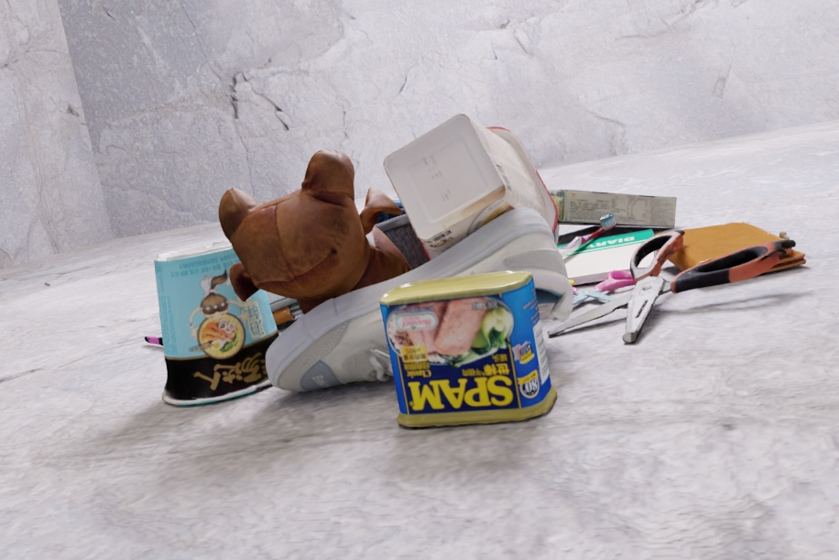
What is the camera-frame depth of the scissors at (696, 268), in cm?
71.5
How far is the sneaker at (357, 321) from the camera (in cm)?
62.9
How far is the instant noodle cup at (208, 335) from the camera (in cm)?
71.2
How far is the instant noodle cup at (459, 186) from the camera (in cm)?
67.4
